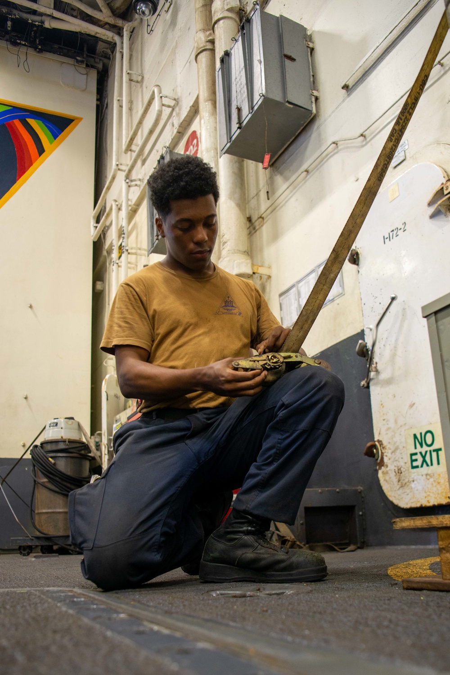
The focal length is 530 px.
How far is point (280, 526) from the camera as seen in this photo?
2410 millimetres

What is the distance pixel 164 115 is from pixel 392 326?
3584mm

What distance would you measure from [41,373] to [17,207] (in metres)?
1.87

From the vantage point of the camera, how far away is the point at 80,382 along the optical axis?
558 centimetres

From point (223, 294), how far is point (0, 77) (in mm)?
5854

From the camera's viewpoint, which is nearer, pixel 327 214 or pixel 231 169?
pixel 327 214

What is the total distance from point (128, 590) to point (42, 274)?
5100mm

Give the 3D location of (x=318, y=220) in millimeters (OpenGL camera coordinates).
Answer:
(500, 627, -2861)

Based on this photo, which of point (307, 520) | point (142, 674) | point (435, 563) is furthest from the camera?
point (307, 520)

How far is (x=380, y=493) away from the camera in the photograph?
2.27 m

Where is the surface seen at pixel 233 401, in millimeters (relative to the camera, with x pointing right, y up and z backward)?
(23, -177, -1480)

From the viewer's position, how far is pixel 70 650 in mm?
485

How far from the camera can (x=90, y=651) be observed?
48cm

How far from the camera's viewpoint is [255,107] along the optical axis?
9.34 ft

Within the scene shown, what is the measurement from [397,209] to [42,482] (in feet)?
10.2

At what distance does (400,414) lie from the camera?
214 centimetres

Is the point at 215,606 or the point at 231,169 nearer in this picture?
the point at 215,606

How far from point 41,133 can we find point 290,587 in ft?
20.6

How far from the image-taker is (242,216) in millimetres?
3396

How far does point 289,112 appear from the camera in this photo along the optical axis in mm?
2896

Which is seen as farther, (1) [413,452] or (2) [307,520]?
(2) [307,520]

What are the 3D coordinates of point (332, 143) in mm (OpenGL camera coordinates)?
(555, 1002, -2768)

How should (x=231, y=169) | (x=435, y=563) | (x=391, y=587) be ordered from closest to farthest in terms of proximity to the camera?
1. (x=391, y=587)
2. (x=435, y=563)
3. (x=231, y=169)
